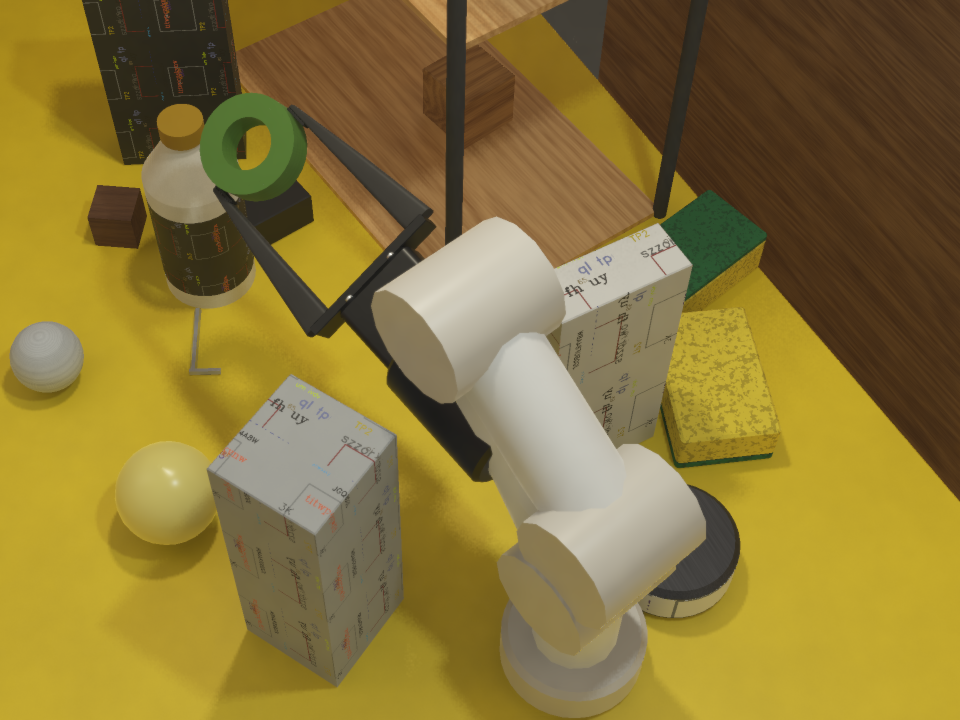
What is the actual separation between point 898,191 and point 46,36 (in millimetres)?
781

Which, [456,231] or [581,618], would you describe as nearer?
[581,618]

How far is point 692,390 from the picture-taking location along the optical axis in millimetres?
994

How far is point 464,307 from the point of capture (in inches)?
28.31

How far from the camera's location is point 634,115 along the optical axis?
1780mm

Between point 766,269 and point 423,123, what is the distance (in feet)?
1.999

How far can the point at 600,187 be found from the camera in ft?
3.733

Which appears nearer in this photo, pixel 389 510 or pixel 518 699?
pixel 389 510

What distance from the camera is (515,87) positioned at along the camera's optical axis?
1.198m

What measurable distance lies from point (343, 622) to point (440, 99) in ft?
1.519

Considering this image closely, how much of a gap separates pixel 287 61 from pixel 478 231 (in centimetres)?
51.8

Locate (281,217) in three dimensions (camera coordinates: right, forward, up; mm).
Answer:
(-148, 1088, 106)

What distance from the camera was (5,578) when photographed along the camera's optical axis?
94.0 centimetres

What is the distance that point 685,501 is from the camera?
759 millimetres

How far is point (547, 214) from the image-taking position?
112.1 cm

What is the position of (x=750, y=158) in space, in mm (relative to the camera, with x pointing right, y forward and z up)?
(294, 1583, 219)

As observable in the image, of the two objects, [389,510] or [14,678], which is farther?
[14,678]

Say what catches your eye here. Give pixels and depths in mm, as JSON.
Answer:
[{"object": "sponge", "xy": [717, 392], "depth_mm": 993}, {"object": "cube", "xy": [480, 94], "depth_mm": 1121}]
